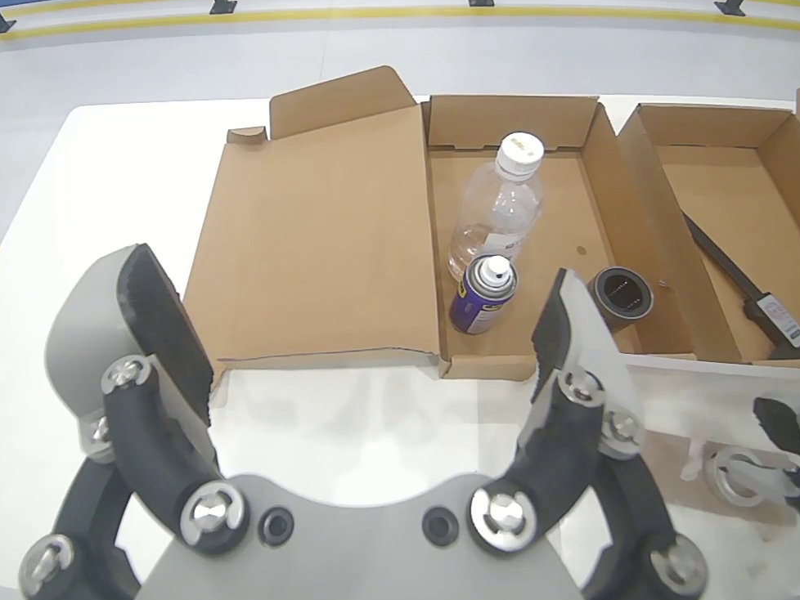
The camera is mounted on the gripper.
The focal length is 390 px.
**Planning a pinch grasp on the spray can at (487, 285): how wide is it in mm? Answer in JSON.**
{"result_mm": 39}

